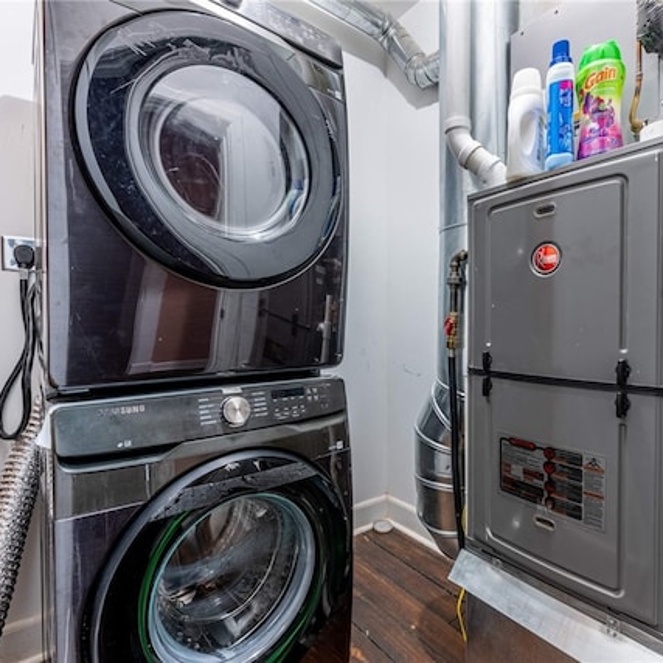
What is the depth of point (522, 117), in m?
1.038
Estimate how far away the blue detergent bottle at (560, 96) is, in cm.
99.9
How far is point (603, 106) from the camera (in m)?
0.952
